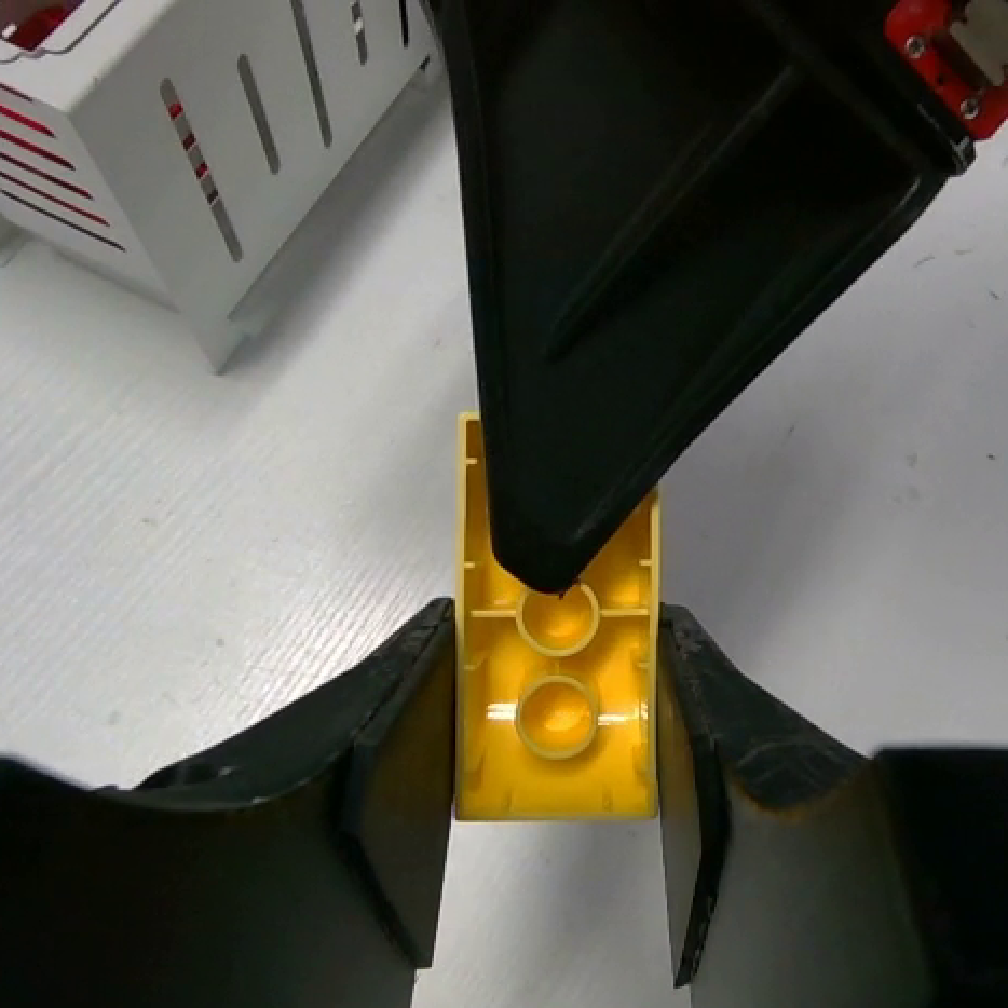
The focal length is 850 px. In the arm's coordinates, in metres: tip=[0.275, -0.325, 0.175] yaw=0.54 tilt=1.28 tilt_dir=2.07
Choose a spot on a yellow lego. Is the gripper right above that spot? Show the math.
Yellow lego: at (555, 670)
Where the gripper would land: (560, 621)
Offset right in the image ≈ -0.001 m
Offset up in the image ≈ -0.010 m
Image right, in the arm's axes = (cos(yaw), sin(yaw)) = (cos(0.54), sin(0.54)) = (0.858, 0.514)
Image up, in the arm's axes = (-sin(yaw), cos(yaw)) = (-0.514, 0.858)
Move = offset right × image right + offset up × image up = -0.001 × (0.858, 0.514) + (-0.010) × (-0.514, 0.858) = (0.004, -0.009) m
New position = tip + move = (0.275, -0.325) + (0.004, -0.009) = (0.279, -0.334) m
Distance to move = √(0.004² + (-0.009)²) = 0.010 m
Lined up (within 0.02 m)? 0.010 < 0.02, so yes
